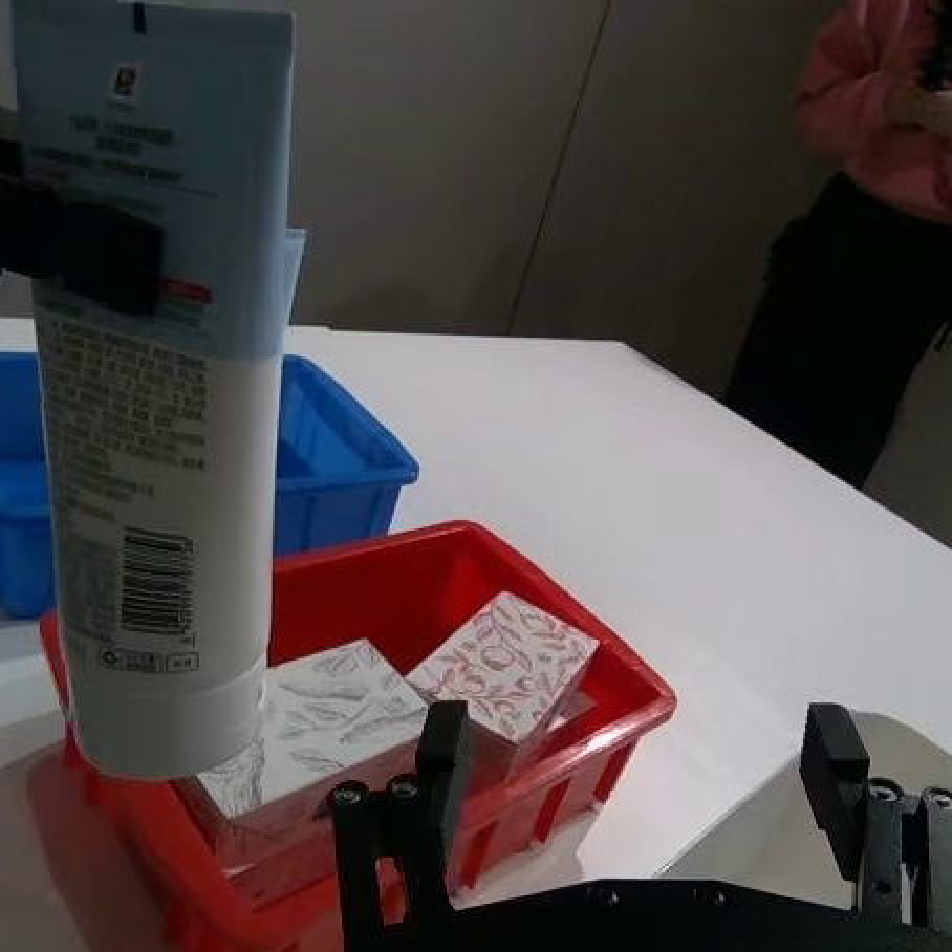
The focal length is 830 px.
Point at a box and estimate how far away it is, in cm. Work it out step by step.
Location: (342, 722)
Edges: (197, 822), (400, 677)
Size in the image = sqrt((400 - 197)^2 + (822 - 677)^2) = 249 px
Actual size: about 9.7 cm
Depth = focal length * actual size / size in the image = 830 * 9.7 / 249 = 32.3 cm
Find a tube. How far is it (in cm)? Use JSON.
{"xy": [152, 105], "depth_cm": 16.7}
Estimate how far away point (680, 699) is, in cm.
55.7
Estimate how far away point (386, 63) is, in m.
1.379
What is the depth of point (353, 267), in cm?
151.0
